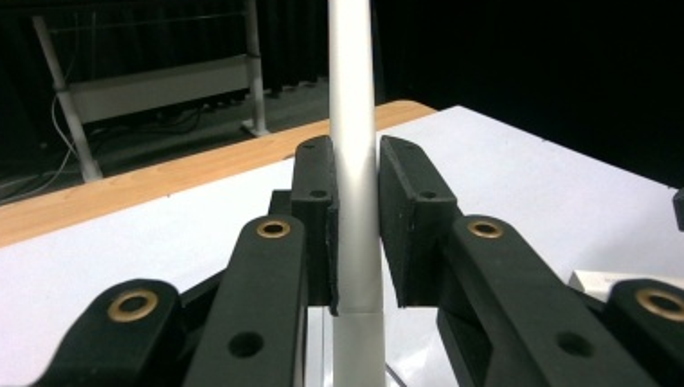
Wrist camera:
- Not the pixel distance, the real one: how far is the white tube near column 353, row 152 from the spot at column 110, row 278? I need it in m.
- Approx. 0.23 m
- Range to the white tube near column 353, row 152? I need it in m.
- Approx. 0.12 m
- From the spot at column 296, row 90, how far is the spot at column 182, row 74? I need it in m.
- Approx. 0.96 m
- whats closer to the camera the spot at column 83, row 90 or the spot at column 296, row 90
- The spot at column 83, row 90
- I'd like the distance from the camera to the spot at column 395, row 180. I need it in m.
- Approx. 0.10 m
- how far apart the spot at column 391, row 81 and the spot at column 395, row 180
I need it in m.
- Approx. 1.32 m
- From the spot at column 80, row 173, how far is the spot at column 83, row 90? I need it in m.
- Approx. 0.38 m
